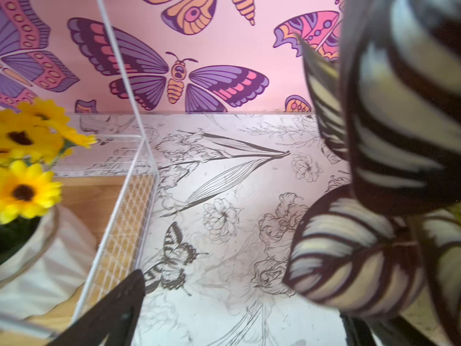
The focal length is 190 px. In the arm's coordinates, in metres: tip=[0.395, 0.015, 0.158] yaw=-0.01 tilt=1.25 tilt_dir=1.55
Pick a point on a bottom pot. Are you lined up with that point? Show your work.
Bottom pot: at (28, 270)
Spot straight below the gripper: (235, 331)
Offset right in the image: about -0.168 m
Offset up in the image: about 0.023 m
Image right, in the arm's axes = (cos(yaw), sin(yaw)) = (cos(-0.01), sin(-0.01)) = (1.000, -0.010)
Image up, in the arm's axes = (-sin(yaw), cos(yaw)) = (0.010, 1.000)
Move = offset right * image right + offset up * image up = -0.168 * (1.000, -0.010) + 0.023 * (0.010, 1.000) = (-0.168, 0.025) m
Goal = tip + move = (0.395, 0.015) + (-0.168, 0.025) = (0.227, 0.040) m
Length of the move = sqrt((-0.168)^2 + 0.025^2) = 0.170 m
Lined up (within 0.02 m)? 0.170 >= 0.02, so no
